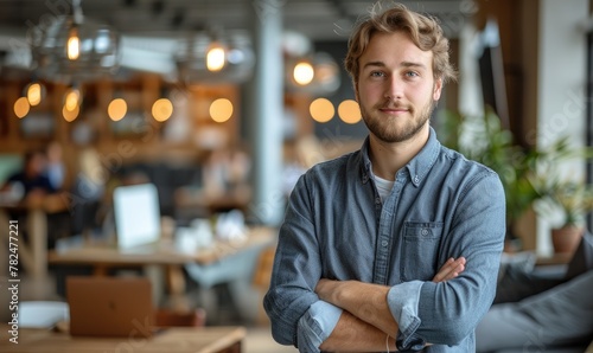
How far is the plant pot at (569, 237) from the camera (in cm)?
654.3
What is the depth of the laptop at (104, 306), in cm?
383.8
